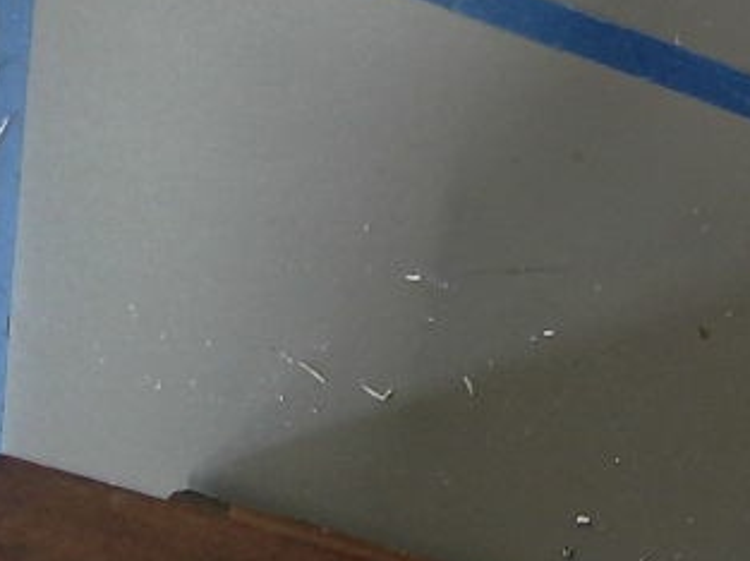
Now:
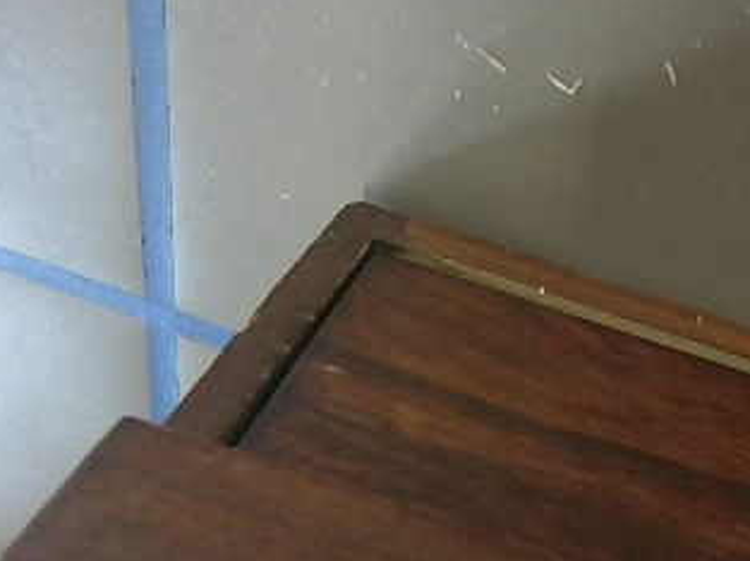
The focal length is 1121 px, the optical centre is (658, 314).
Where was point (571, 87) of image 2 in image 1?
[382, 395]
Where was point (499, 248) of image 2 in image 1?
[315, 527]
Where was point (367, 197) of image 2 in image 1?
[192, 485]
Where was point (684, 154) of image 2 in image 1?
[480, 449]
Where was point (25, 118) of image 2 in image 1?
out of view
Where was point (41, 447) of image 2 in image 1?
out of view
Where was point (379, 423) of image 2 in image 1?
out of view
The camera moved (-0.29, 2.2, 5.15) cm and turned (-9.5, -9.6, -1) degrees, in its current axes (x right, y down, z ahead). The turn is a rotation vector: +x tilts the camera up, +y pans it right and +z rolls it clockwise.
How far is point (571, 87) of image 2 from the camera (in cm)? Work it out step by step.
Match in image 1: (382, 395)
Lens distortion: small
Without the rotation = (382, 395) rotated by (9.5, 9.6, 1) degrees = (575, 205)
Disparity in y = 205 - 87 = 118 px
Pixels from centre = 205 - 314 = -109 px
Depth = (focal length × move down - pixels from centre × move ahead) / disparity = (1121 × 2.2 - (-109) × 5.15) / 118 = (2466.2 - (-561.35)) / 118 = 3027.55 / 118 = 25.7 cm
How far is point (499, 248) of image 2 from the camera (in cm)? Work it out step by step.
Match in image 1: (315, 527)
Lens distortion: small
Without the rotation = (315, 527) rotated by (9.5, 9.6, 1) degrees = (515, 330)
Disparity in y = 330 - 248 = 82 px
Pixels from centre = 330 - 314 = 16 px
Depth = (focal length × move down - pixels from centre × move ahead) / disparity = (1121 × 2.2 - 16 × 5.15) / 82 = (2466.2 - 82.4) / 82 = 2383.8 / 82 = 29.1 cm
